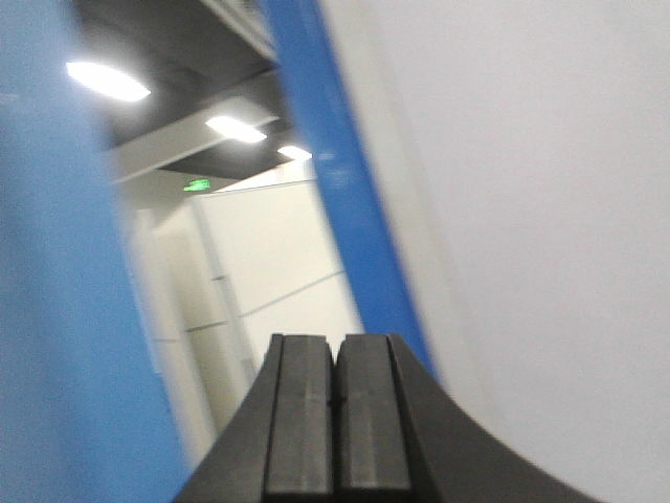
Operator: the depth at pixel <430, 436>? A rough figure will do. Reply in plain English.
Robot: In camera coordinates, pixel <430, 436> has a depth of 0.07 meters.
Operator: Give me the range from the camera to pixel <424, 378>. A rough figure will do. Reply in plain English.
Robot: The estimated depth of pixel <424, 378> from the camera is 0.09 meters.
Operator: Tell me how far it is between pixel <381, 369> and pixel <248, 221>. A rough figure will do. Reply in plain English.
Robot: Between pixel <381, 369> and pixel <248, 221>, the distance is 2.54 meters.
Operator: Guess how far pixel <248, 221> is from the lens. A rough figure will do. Reply in plain English.
Robot: Pixel <248, 221> lies at roughly 2.60 meters from the camera.
Operator: Checking: how far is pixel <268, 417> from my camera right now? A rough figure will do. Reply in plain English.
Robot: Pixel <268, 417> lies at roughly 0.08 meters from the camera.
Operator: What's the camera's distance to pixel <381, 369>? A rough figure will do. Reply in plain English.
Robot: Pixel <381, 369> appears at a camera distance of 0.10 meters.
Operator: Camera distance of pixel <247, 420>? A rough figure will do. Reply in plain English.
Robot: Pixel <247, 420> lies at roughly 0.08 meters from the camera.
